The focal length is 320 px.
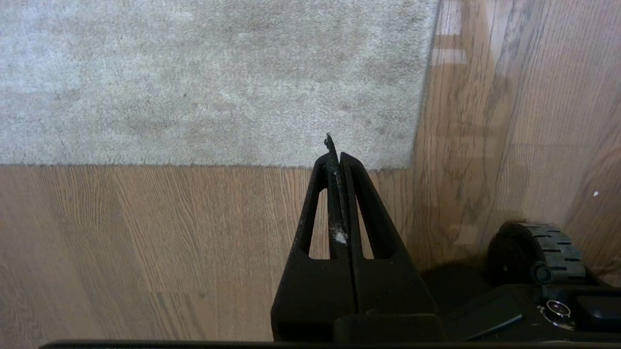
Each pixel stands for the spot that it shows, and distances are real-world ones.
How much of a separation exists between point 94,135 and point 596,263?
894 mm

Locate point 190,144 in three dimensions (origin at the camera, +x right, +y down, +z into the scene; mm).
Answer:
(-186, -57, 485)

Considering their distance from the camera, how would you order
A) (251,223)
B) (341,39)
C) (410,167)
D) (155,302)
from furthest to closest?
(155,302)
(251,223)
(410,167)
(341,39)

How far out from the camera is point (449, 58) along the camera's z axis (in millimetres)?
428

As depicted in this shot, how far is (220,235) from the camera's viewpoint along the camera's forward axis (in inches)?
22.49

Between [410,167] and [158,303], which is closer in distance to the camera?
[410,167]

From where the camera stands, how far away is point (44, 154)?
0.513m

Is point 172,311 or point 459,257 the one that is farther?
point 172,311

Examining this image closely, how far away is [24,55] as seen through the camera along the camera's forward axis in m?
0.441

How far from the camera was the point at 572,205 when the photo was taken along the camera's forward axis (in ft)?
1.711

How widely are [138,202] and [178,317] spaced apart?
28.9 cm

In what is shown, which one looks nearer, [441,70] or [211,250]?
[441,70]

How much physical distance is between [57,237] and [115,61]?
1.265 feet

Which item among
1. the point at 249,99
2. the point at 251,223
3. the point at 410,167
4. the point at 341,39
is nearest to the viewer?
the point at 341,39

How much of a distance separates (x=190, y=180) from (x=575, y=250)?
583mm

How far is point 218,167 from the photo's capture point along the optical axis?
50.8 cm

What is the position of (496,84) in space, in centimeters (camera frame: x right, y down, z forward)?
(26.3, -13.7, 44.1)

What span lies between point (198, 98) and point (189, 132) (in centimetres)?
5.5

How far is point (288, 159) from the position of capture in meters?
0.484

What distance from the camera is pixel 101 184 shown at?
539 millimetres

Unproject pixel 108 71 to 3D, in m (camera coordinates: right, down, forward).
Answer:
(-0.286, -0.156, 0.443)

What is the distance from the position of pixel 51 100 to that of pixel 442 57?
0.574 meters

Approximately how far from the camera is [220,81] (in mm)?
441
